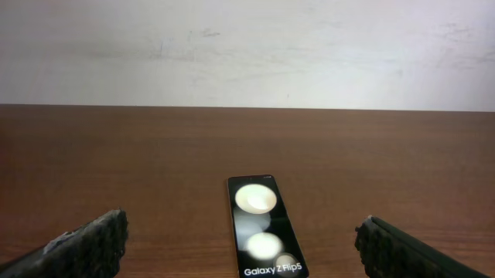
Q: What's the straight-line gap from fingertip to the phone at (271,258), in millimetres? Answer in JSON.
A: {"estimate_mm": 192}
